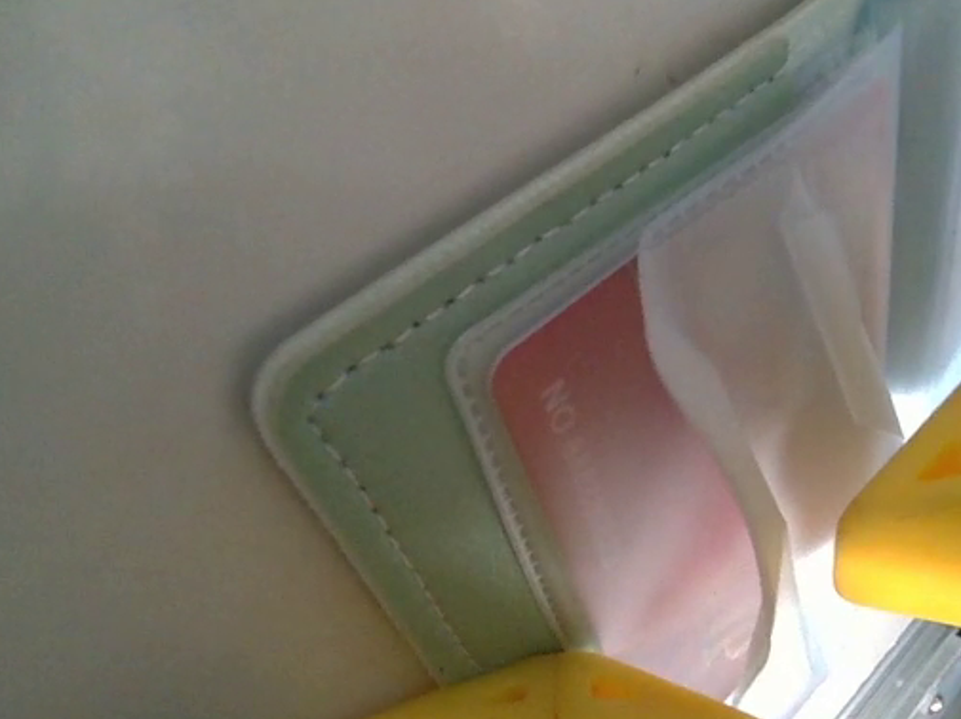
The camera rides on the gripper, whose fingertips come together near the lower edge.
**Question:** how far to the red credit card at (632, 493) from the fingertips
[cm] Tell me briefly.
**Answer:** 3.1 cm from the fingertips.

